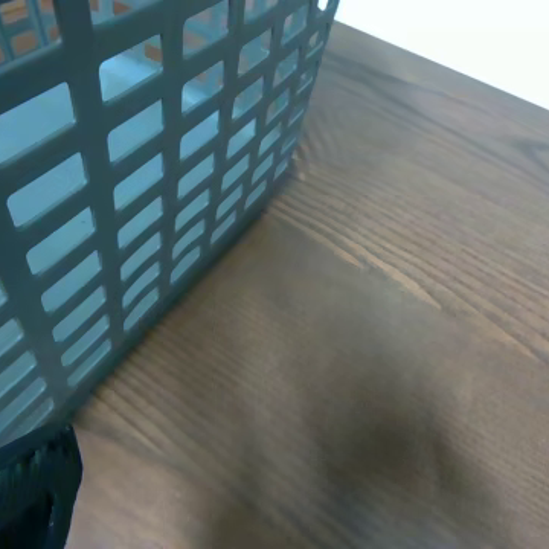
The remaining forward travel before the fingers are even with the basket at column 60, row 136 is 2.5in.
Measured against the claw, the basket at column 60, row 136 lies left.
According to the wrist camera, the basket at column 60, row 136 sits relative to the claw's center line at 1.9in up.
